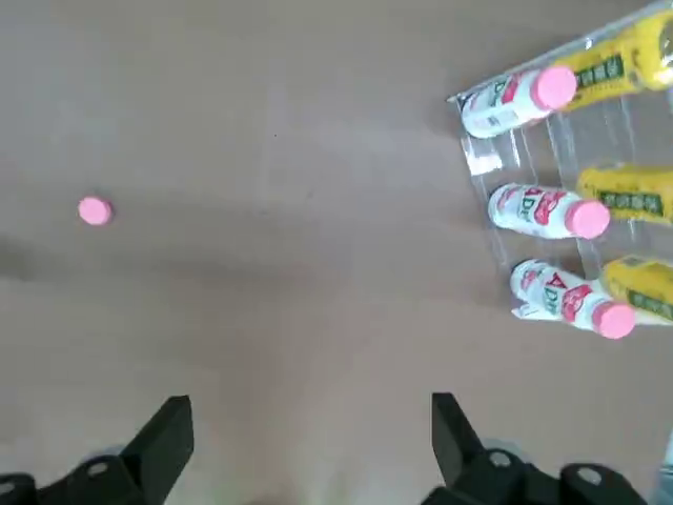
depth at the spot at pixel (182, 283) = 621 millimeters
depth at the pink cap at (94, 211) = 582 millimeters
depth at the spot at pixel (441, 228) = 615 millimeters
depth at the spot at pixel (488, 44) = 565 millimeters
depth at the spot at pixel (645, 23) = 336 millimeters
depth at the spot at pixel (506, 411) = 680 millimeters
